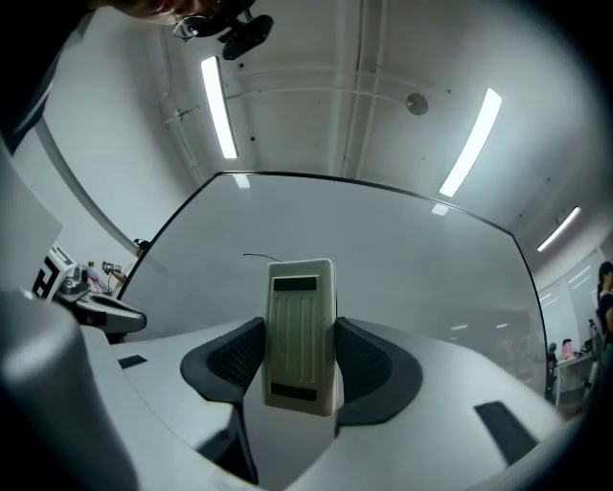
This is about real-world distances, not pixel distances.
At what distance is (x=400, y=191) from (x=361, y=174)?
218.7cm

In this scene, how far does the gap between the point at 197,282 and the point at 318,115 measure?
222.6cm

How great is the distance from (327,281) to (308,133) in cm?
230.6

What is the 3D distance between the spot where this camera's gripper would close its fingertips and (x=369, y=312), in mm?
132

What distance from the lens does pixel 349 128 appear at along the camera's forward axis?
148.8 centimetres

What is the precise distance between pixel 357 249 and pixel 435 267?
0.531 feet

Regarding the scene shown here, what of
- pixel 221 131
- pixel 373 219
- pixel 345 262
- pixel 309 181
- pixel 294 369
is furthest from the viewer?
pixel 221 131

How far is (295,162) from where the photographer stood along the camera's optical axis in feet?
7.082

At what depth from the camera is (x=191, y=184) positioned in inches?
92.29

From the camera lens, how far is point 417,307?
182 mm

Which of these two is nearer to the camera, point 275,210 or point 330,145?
point 275,210

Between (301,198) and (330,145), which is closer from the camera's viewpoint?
(301,198)

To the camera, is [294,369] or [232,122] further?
[232,122]

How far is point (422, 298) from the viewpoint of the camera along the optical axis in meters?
0.189

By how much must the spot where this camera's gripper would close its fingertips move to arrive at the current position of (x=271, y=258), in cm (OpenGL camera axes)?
(-5.3, 2.9, -13.9)

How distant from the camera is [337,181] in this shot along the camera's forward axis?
0.400 m

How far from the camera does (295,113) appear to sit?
5.085 ft

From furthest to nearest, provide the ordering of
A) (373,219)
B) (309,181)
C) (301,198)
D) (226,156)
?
(226,156)
(309,181)
(301,198)
(373,219)

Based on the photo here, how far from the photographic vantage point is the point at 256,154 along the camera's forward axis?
2.121 m

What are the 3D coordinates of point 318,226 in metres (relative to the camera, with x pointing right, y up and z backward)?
(0.025, 0.036, -0.289)

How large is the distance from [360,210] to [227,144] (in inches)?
76.31

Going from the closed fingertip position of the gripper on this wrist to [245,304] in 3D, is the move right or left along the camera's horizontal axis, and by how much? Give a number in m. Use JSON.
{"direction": "left", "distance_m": 0.083}

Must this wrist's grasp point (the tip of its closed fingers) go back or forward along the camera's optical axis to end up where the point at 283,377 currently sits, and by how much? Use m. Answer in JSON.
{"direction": "back", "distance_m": 0.032}

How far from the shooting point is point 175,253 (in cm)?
25.5

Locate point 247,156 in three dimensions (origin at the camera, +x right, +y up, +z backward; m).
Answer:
(-0.974, 1.458, -2.085)

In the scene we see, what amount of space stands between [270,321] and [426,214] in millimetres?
431

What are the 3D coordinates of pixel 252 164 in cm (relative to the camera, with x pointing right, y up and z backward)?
(-92.0, 137.0, -219.9)
